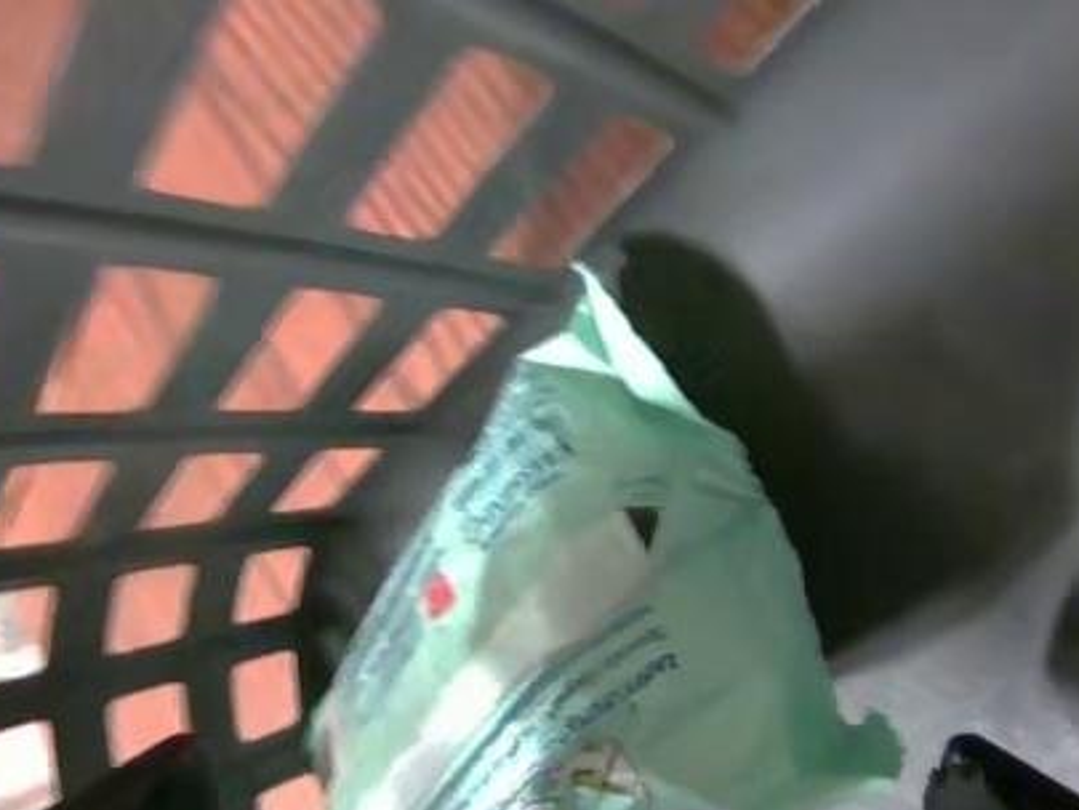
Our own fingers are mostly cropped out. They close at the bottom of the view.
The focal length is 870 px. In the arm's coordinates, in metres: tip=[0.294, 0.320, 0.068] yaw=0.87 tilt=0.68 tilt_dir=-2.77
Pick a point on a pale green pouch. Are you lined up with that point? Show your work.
Pale green pouch: at (579, 694)
Going straight down, the gripper lands at: (573, 776)
Gap right in the picture ≈ -0.001 m
Gap up in the picture ≈ 0.009 m
Picture right, in the arm's axes = (cos(yaw), sin(yaw)) = (cos(0.87), sin(0.87)) = (0.645, 0.764)
Picture up, in the arm's axes = (-sin(yaw), cos(yaw)) = (-0.764, 0.645)
Move = gap right * picture right + gap up * picture up = -0.001 * (0.645, 0.764) + 0.009 * (-0.764, 0.645) = (-0.008, 0.005) m
New position = tip + move = (0.294, 0.320) + (-0.008, 0.005) = (0.286, 0.325) m
Distance to move = sqrt((-0.008)^2 + 0.005^2) = 0.009 m
Lined up (within 0.02 m)? 0.009 < 0.02, so yes
